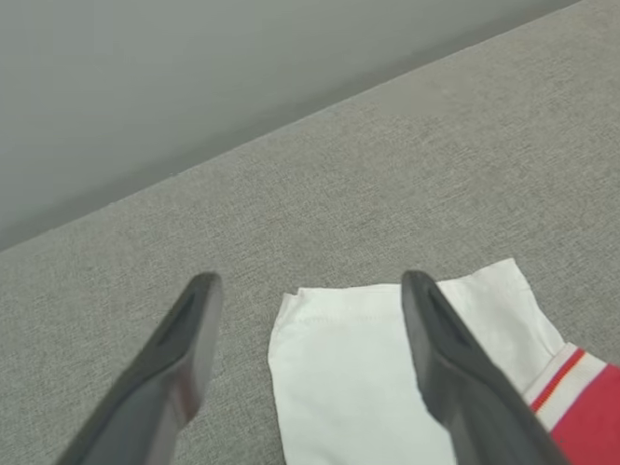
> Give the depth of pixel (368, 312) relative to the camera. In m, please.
0.228 m, roughly.
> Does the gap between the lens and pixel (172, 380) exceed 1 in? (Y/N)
Y.
